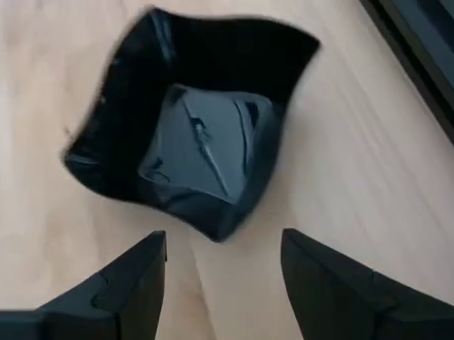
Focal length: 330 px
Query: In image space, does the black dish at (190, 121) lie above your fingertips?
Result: Yes.
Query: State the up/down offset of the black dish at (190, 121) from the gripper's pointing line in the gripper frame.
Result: 3.1 cm up.
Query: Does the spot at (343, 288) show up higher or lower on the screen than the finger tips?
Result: Lower.
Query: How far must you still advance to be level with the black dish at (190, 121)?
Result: 5.5 cm.
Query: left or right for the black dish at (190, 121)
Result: Left.
